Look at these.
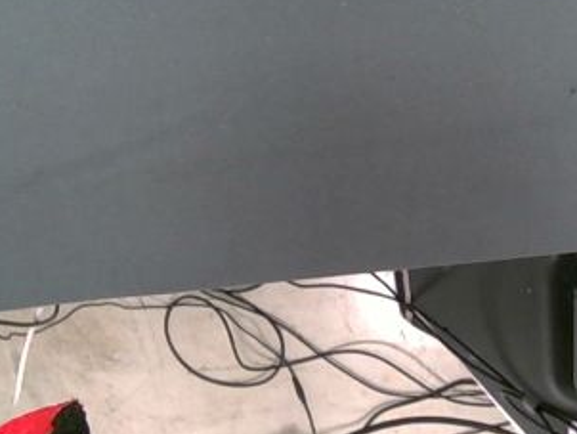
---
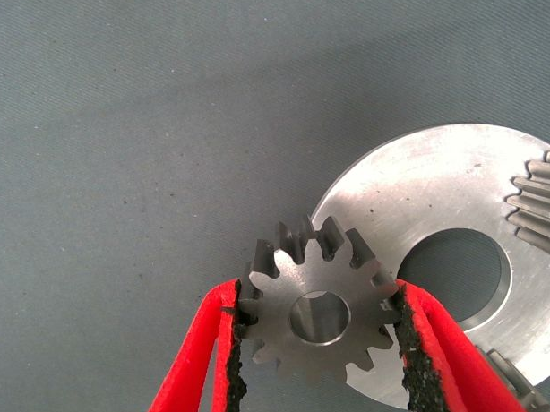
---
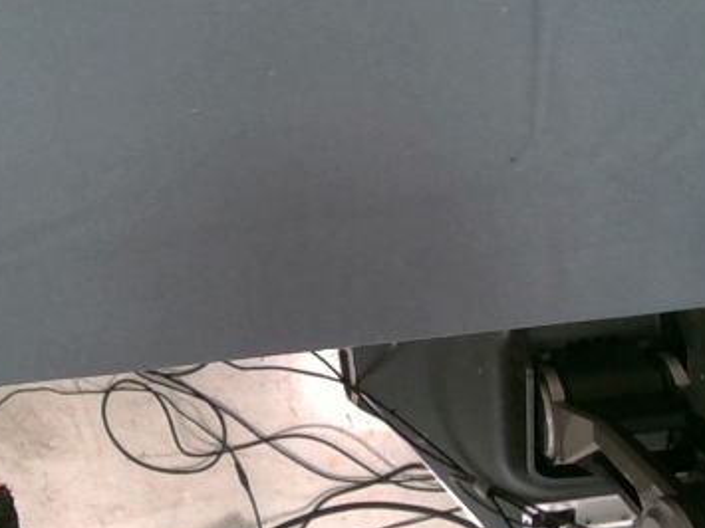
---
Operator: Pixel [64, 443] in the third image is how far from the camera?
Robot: 146.5 cm
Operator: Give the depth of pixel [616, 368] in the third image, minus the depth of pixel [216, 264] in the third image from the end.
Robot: 72.9 cm
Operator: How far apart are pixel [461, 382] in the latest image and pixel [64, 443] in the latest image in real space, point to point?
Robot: 81.2 cm
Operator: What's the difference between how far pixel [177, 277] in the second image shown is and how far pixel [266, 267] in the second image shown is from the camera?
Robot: 8.1 cm
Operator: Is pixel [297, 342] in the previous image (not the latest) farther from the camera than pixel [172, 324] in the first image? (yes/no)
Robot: No
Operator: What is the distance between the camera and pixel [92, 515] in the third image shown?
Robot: 153.1 cm
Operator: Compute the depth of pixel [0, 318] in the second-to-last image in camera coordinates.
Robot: 17.7 cm
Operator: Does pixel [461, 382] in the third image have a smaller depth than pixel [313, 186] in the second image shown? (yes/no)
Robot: No
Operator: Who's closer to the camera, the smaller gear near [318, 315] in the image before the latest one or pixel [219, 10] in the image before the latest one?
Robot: The smaller gear near [318, 315] in the image before the latest one
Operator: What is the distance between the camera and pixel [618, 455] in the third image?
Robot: 84.2 cm
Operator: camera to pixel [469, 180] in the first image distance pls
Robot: 28.5 cm
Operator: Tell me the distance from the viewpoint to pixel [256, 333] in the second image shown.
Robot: 8.7 cm
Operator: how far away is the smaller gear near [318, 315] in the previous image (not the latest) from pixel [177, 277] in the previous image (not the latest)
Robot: 9.3 cm
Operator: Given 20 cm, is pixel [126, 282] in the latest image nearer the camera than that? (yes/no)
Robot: No
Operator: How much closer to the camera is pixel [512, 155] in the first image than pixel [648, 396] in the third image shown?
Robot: 73.8 cm
